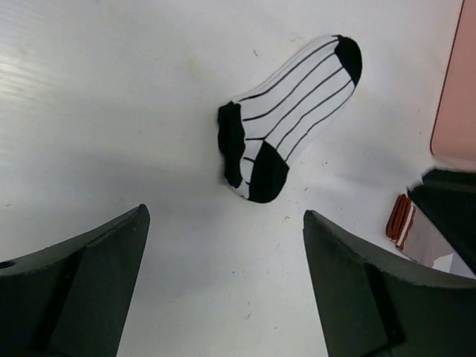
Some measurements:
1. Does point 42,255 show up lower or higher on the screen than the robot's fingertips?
Point 42,255 is lower in the frame.
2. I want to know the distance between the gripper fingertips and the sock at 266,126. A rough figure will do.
It's 0.14m.
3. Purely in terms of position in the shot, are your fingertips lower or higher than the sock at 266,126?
In the shot, the fingertips appear lower than the sock at 266,126.
